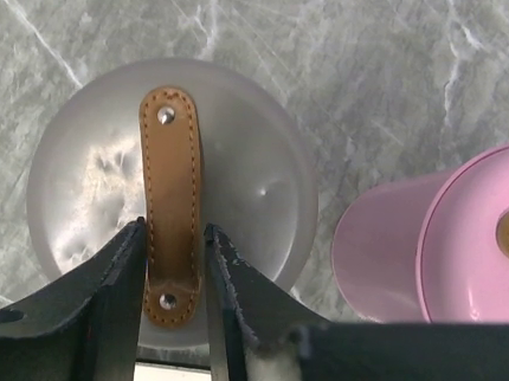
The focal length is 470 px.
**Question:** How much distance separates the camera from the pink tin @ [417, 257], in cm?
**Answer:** From the viewpoint of this photo, the pink tin @ [417, 257] is 18.3 centimeters away.

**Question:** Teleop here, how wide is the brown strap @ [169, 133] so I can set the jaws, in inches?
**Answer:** The true width of the brown strap @ [169, 133] is 0.7 inches.

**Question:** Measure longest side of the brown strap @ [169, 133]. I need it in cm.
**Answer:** Based on the photo, the length of the brown strap @ [169, 133] is estimated at 8.2 centimeters.

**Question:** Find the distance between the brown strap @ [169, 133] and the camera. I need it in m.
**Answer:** The depth of the brown strap @ [169, 133] is 0.153 meters.

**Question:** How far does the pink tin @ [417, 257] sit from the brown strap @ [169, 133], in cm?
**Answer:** distance from the brown strap @ [169, 133] to the pink tin @ [417, 257] is roughly 11.1 centimeters

